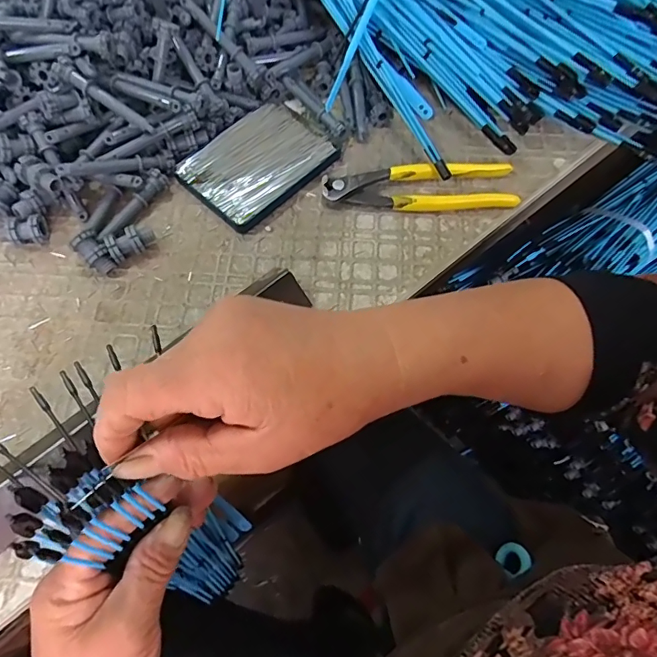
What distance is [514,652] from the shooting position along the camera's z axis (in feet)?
0.76

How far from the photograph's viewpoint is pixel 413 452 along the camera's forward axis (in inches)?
20.70

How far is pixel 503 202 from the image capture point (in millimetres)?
424

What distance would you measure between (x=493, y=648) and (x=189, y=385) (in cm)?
20.2

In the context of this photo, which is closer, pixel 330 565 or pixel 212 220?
pixel 212 220

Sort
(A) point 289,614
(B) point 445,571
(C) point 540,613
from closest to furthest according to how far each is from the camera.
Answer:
(C) point 540,613, (B) point 445,571, (A) point 289,614

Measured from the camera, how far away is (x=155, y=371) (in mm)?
172

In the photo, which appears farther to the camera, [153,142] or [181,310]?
[153,142]

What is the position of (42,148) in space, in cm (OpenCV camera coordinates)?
(-24.7, -15.6, 41.5)

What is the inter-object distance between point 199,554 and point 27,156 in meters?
0.38

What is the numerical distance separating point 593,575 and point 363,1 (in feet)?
1.56

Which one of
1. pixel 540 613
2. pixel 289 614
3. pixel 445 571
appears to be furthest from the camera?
pixel 289 614

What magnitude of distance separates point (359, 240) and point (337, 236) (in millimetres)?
19

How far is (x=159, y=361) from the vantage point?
0.18 metres

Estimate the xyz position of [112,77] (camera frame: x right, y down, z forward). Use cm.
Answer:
(-19.4, -22.6, 43.5)

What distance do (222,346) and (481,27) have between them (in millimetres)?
423

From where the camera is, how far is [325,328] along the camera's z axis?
0.676ft

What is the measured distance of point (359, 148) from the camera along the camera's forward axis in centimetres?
46.2

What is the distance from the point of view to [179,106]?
16.76 inches

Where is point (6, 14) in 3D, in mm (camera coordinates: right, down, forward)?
(-283, -276, 420)

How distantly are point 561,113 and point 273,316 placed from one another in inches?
14.84

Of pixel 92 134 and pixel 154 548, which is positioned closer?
pixel 154 548

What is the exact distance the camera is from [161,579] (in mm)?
235
